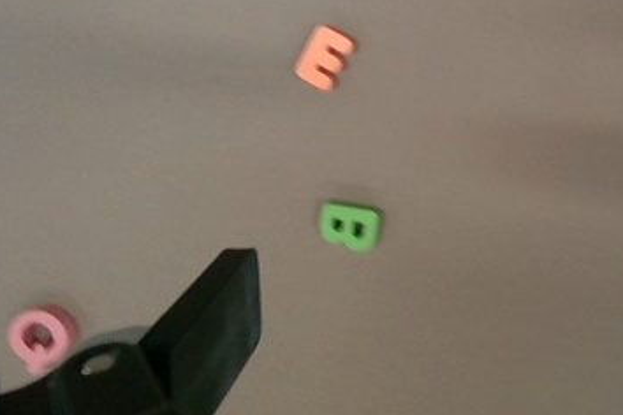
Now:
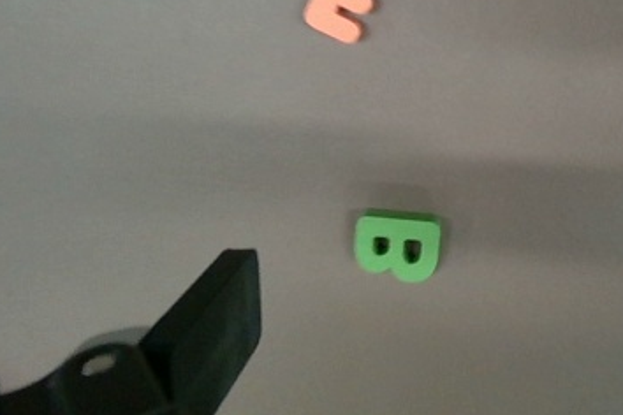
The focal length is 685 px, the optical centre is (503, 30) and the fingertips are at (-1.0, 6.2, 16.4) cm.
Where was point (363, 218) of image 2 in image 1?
[326, 205]
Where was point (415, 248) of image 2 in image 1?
[361, 228]
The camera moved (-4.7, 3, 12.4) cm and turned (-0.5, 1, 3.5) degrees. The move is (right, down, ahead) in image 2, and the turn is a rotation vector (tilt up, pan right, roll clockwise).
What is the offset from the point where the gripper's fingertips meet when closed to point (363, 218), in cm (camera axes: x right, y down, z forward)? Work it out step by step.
Match in image 1: (326, 205)
Lens distortion: small, but the point shifts too little to triangulate reliably
Estimated depth ~ 25.5 cm
Right of the camera = (x - centre x) * depth / focal length = (363 - 503) * 25.5 / 685 = -5.2 cm
Down from the camera = (y - centre y) * depth / focal length = (218 - 30) * 25.5 / 685 = 7.0 cm
Offset = (right, down, depth) - fingertips = (-5.2, 7.0, 25.5) - (-1.0, 6.2, 16.4) = (-4.2, 0.8, 9.1) cm
Is that point where the fingertips would close? no
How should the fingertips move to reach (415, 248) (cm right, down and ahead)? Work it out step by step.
Match in image 1: (361, 228)
Lens distortion: small
Without the rotation = (361, 228) rotated by (0.5, -1, -3.5) degrees = (361, 231)
Parallax in x = 361 - 415 = -54 px
Pixels from centre = 361 - 503 = -142 px
Depth = (focal length * move right - pixels from centre * move ahead) / parallax = (685 * (-4.7) - (-142) * 12.4) / (-54) = (-3219.5 - (-1760.8)) / (-54) = -1458.7 / (-54) = 27.0 cm
Right of the camera = (x - centre x) * depth / focal length = (415 - 503) * 27.0 / 685 = -3.5 cm
Down from the camera = (y - centre y) * depth / focal length = (248 - 30) * 27.0 / 685 = 8.6 cm
Offset = (right, down, depth) - fingertips = (-3.5, 8.6, 27.0) - (-1.0, 6.2, 16.4) = (-2.5, 2.4, 10.6) cm
Is that point where the fingertips would close? no
